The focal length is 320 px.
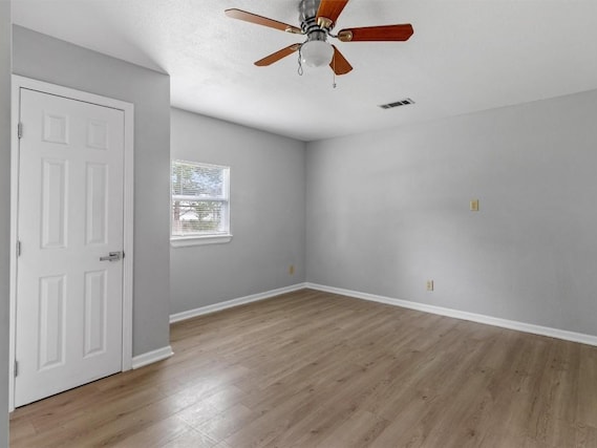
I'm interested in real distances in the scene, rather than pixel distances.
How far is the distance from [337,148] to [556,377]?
3.94 metres

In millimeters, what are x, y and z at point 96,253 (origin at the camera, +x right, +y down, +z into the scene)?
(-1592, 231, 2501)

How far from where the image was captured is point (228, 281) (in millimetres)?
4431

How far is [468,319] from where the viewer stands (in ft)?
12.8

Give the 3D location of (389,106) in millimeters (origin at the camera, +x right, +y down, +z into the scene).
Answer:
(1077, -1385, 3713)

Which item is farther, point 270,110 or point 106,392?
point 270,110

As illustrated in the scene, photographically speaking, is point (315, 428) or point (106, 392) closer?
point (315, 428)

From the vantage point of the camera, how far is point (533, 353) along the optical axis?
9.77 feet

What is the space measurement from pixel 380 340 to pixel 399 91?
2.59m

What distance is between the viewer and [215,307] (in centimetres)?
426

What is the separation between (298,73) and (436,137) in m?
2.26

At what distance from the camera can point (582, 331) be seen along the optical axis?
3219mm

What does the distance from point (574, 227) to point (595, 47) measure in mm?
1760

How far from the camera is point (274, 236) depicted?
5.11 m

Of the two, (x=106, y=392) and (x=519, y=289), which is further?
(x=519, y=289)

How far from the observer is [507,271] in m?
3.65

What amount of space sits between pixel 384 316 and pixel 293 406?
2.23 metres

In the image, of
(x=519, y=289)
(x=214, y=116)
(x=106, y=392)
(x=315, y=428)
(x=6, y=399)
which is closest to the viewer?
(x=6, y=399)

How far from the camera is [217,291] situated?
430 centimetres

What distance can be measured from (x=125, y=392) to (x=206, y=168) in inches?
109

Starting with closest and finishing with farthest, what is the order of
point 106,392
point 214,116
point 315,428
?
point 315,428 < point 106,392 < point 214,116

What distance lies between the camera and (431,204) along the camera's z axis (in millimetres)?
4238

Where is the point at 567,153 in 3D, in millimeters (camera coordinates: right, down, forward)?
(2831, -741, 3303)
